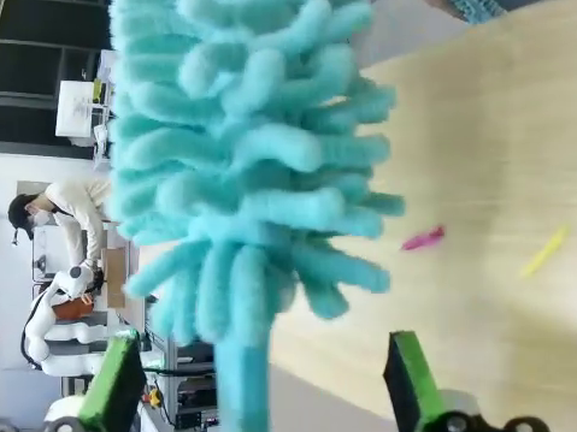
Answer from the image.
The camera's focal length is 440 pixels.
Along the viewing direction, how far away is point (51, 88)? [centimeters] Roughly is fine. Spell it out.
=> Five hundred sixty-two centimetres
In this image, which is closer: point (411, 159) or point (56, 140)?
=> Point (411, 159)
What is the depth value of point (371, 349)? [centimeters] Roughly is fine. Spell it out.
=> Seventy centimetres
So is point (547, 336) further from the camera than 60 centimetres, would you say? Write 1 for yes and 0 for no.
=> 0
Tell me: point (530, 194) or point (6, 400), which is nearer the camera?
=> Point (530, 194)
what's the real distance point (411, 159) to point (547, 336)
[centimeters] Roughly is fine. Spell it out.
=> Thirty-three centimetres
